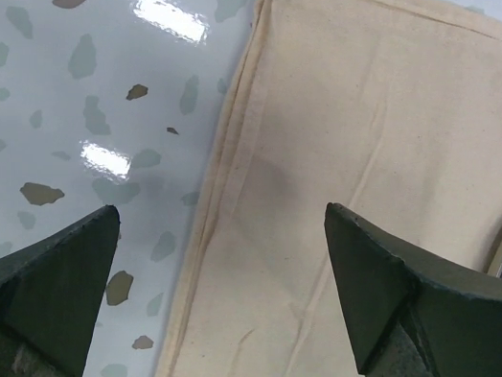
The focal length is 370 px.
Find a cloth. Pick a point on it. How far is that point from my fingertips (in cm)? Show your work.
Where the fingertips would meet: pixel (222, 211), depth ≈ 14.8 cm
Cloth: pixel (382, 99), depth ≈ 17.7 cm
Ahead = object depth − fingertip depth = 17.7 − 14.8 = 2.9 cm
Right of the fingertips ≈ 7.5 cm
Down from the fingertips ≈ -4.8 cm
Total distance = √(ahead² + right² + down²) = √(2.9² + 7.5² + (-4.8)²) = 9.4 cm
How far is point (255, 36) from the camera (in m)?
0.168
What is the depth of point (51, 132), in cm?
17.1
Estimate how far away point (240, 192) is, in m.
0.182
